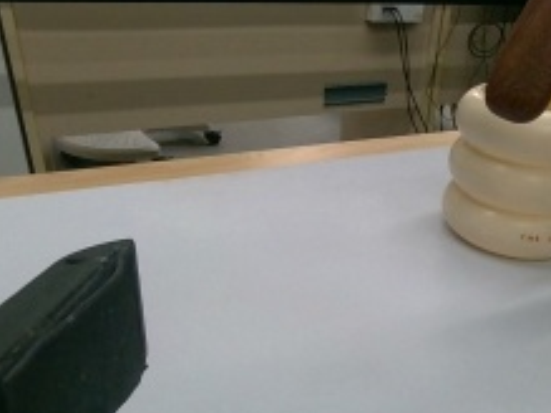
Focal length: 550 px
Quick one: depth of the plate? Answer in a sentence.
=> I can't answer that: there isn't a plate in the photo.
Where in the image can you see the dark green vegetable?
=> The camera can't see the dark green vegetable from here.
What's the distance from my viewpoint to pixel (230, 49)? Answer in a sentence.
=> In this image, the depth of pixel (230, 49) is roughly 148 centimetres.
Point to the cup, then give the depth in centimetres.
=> (529, 172), 32 centimetres
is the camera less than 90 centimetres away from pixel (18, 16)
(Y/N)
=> N
